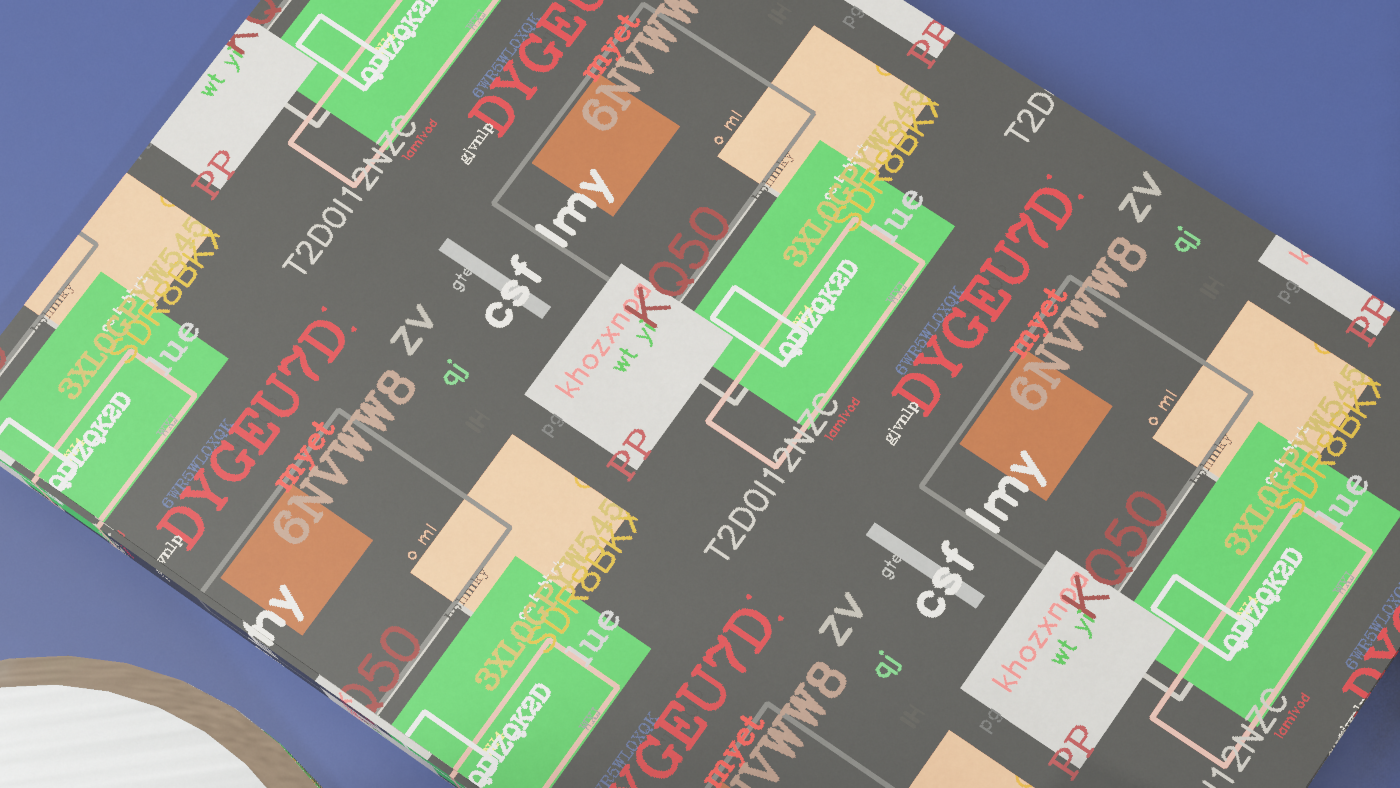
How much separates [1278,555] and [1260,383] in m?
0.024

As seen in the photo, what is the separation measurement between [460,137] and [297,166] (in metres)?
0.023

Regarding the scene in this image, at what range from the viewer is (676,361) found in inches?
19.42

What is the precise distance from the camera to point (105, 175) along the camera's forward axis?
1.709 feet

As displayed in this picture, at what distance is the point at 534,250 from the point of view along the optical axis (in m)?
0.499

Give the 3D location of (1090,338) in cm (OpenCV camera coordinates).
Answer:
(5.3, -0.7, 49.0)

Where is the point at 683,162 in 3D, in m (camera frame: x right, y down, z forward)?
(-0.002, -0.032, 0.501)

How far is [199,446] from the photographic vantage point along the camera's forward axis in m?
0.495

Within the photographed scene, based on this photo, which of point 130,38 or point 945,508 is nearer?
point 945,508

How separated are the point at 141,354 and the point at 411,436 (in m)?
0.040

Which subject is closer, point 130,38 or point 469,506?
point 469,506

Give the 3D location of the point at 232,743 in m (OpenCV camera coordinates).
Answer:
(-0.050, 0.037, 0.385)

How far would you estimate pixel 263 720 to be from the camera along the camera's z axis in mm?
497

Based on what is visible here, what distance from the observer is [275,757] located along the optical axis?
1.267ft

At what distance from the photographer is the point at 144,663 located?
0.501 metres

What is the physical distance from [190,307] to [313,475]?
30 mm

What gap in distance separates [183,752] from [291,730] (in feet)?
0.370

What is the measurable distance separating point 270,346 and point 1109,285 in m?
0.115

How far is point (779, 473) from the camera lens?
1.601 feet

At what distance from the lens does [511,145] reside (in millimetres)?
504
